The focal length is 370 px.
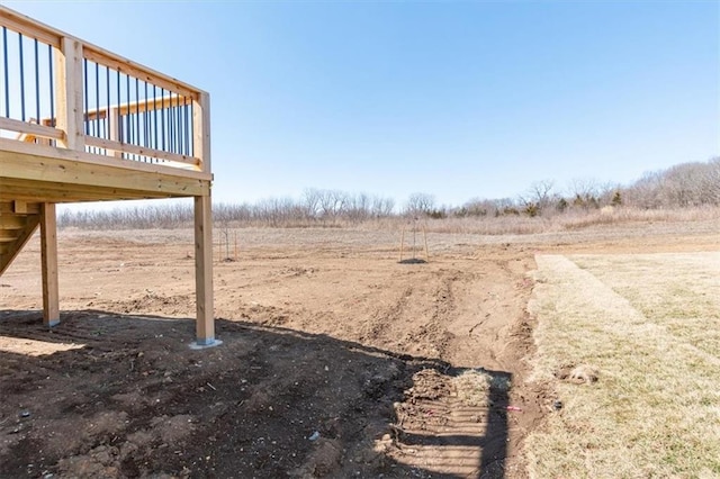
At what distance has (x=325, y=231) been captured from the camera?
28.2 meters

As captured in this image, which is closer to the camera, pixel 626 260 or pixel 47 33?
pixel 47 33

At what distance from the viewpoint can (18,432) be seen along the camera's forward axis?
2.61 metres

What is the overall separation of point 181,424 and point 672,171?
74.8 metres

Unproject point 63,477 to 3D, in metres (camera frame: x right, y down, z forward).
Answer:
(-1.71, 1.37, 2.13)

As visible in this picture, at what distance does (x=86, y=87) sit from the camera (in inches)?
123

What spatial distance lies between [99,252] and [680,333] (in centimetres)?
2175

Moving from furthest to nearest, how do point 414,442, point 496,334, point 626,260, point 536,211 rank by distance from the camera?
point 536,211
point 626,260
point 496,334
point 414,442

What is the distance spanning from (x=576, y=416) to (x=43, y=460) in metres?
3.80

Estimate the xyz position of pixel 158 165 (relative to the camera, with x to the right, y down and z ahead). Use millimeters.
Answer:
(-2088, -762, 3818)

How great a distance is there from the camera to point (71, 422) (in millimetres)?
2725

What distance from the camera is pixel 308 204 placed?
49.3 meters

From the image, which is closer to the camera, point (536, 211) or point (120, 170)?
point (120, 170)

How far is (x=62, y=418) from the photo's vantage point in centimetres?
278

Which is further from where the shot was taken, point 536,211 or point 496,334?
point 536,211

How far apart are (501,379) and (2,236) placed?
6.86 meters

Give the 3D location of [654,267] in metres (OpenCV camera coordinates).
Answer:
(8.53, 0.80, 10.70)

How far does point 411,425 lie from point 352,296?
5012 mm

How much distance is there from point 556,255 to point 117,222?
4908cm

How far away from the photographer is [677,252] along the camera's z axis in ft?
49.0

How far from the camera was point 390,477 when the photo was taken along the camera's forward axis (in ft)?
7.68

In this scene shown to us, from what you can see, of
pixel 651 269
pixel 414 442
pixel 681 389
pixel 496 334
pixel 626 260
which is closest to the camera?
pixel 414 442

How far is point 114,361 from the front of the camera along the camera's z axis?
12.9 ft
